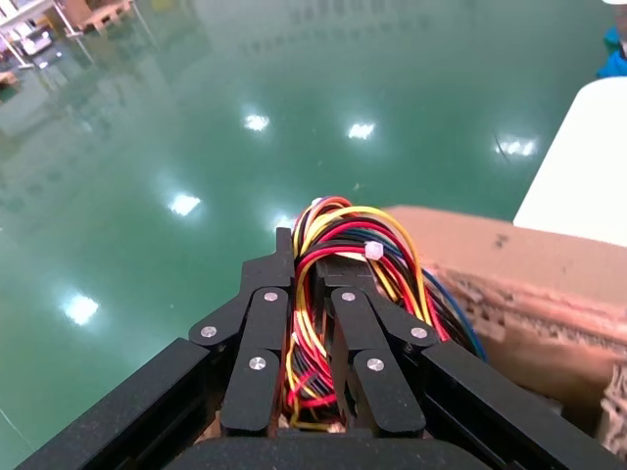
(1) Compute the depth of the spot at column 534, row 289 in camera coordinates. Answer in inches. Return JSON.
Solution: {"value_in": 8.1}
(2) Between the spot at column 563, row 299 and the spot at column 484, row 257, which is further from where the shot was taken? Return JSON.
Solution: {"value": "spot at column 484, row 257"}
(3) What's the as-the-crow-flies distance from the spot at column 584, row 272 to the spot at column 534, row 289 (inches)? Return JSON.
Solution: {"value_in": 1.5}
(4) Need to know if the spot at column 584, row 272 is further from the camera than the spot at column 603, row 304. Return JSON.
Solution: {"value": true}
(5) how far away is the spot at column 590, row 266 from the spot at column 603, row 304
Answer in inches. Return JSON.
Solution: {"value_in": 1.8}
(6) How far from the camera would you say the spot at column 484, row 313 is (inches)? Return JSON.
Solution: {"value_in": 8.6}
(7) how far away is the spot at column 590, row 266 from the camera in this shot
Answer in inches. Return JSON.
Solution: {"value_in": 9.1}
